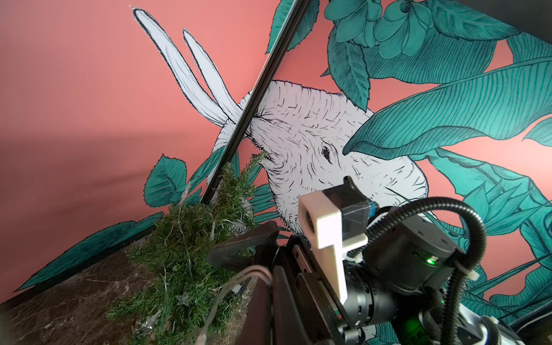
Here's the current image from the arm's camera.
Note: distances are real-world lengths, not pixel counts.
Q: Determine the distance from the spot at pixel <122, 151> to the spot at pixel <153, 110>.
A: 11 centimeters
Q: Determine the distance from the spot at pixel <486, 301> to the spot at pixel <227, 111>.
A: 95 centimeters
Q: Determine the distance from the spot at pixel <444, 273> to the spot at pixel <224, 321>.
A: 35 centimeters
